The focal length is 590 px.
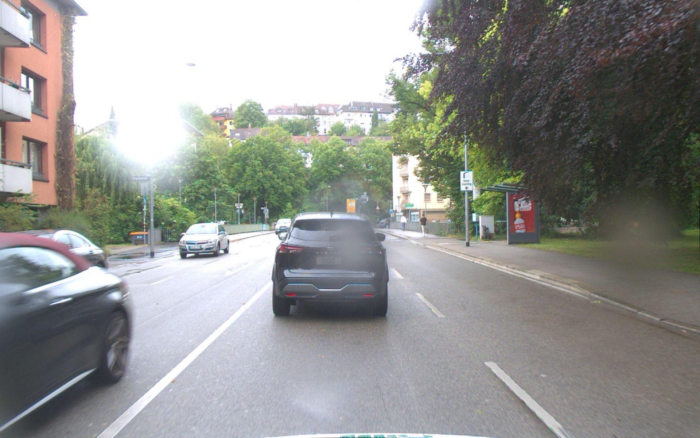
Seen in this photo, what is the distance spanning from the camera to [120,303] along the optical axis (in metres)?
5.67

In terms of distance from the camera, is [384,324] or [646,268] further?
[646,268]

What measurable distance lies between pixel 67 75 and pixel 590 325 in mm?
27319

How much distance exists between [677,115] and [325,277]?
307 inches

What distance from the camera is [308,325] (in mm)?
8510

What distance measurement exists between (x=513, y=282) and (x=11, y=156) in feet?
65.3

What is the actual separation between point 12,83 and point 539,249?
21.6 metres

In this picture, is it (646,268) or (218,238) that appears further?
(218,238)

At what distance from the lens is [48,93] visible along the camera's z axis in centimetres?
2658

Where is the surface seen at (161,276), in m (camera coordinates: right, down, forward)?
(-5.62, 1.69, 17.02)

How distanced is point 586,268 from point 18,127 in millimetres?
21861

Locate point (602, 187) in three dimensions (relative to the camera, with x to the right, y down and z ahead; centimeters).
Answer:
(941, -102, 2248)

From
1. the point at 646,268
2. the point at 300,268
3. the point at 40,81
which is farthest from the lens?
the point at 40,81

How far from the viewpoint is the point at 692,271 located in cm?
1338

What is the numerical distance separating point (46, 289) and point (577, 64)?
30.7 feet

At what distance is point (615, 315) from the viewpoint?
30.8ft

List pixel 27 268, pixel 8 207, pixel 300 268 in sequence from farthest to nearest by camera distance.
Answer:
1. pixel 8 207
2. pixel 300 268
3. pixel 27 268

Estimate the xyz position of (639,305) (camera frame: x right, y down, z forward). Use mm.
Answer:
(4808, 1456, 9985)

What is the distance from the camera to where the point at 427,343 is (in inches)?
293

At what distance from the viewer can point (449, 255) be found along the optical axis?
24482 mm

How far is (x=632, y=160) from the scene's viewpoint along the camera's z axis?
15968 millimetres

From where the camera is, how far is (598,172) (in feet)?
73.8

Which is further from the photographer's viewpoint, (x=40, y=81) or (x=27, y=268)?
(x=40, y=81)
